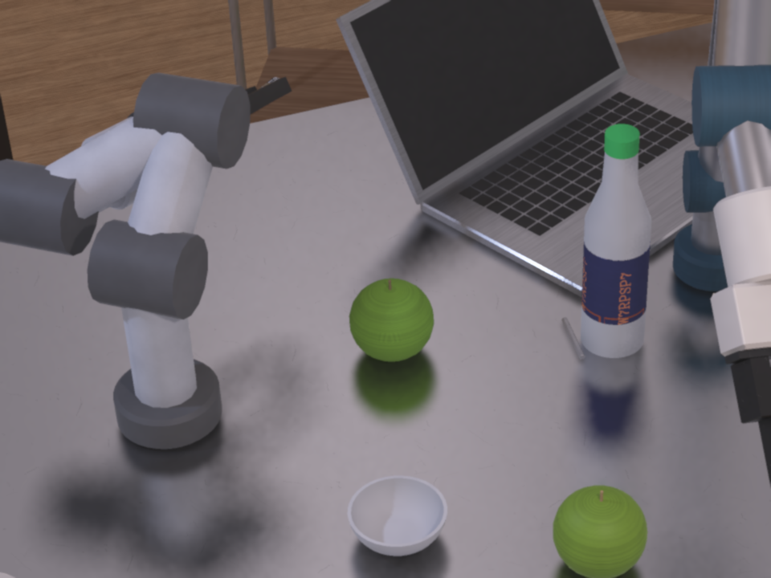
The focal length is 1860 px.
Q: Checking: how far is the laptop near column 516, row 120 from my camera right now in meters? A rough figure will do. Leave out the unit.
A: 2.0
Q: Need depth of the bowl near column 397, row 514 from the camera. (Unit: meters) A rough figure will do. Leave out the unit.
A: 1.6
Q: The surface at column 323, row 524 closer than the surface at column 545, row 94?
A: yes
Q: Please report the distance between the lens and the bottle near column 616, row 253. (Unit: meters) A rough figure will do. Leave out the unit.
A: 1.7
